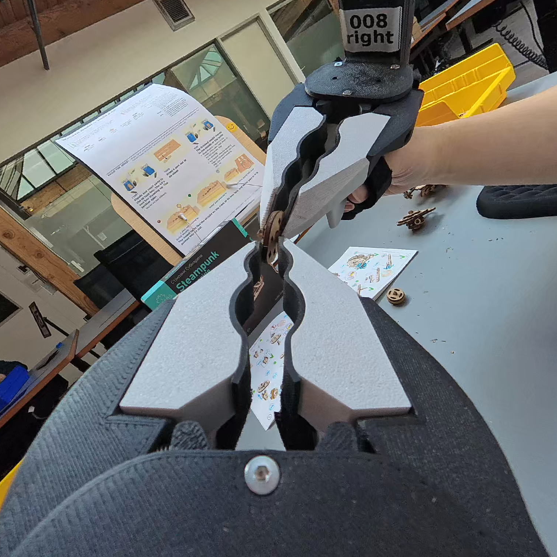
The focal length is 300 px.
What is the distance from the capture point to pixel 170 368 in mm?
73

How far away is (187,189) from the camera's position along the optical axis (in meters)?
0.63

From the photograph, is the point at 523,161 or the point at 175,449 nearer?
the point at 175,449

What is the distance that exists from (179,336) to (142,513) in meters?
0.04

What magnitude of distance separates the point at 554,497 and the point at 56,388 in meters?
2.04

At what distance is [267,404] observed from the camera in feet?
1.21

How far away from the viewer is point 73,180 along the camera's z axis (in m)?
3.83

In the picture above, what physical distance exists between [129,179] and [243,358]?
2.106 ft

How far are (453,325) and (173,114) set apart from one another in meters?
0.68

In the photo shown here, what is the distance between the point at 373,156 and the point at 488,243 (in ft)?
0.89

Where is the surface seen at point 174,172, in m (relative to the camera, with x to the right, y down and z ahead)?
(-0.225, -0.230, 0.625)

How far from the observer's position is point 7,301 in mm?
3699

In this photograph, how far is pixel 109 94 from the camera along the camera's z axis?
3621mm

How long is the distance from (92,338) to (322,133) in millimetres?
1843

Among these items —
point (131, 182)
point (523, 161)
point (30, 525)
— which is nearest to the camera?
point (30, 525)

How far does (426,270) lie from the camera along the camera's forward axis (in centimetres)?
37.7

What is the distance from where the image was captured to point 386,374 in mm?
72

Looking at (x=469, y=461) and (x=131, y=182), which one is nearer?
(x=469, y=461)

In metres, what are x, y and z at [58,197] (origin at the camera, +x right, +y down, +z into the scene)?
(-2.882, -1.059, 3.756)

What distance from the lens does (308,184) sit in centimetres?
15.4

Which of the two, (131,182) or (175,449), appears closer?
(175,449)

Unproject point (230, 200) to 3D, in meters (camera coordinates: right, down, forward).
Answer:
(-0.108, -0.174, 0.648)

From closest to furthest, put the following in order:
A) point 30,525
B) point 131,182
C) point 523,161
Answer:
1. point 30,525
2. point 523,161
3. point 131,182
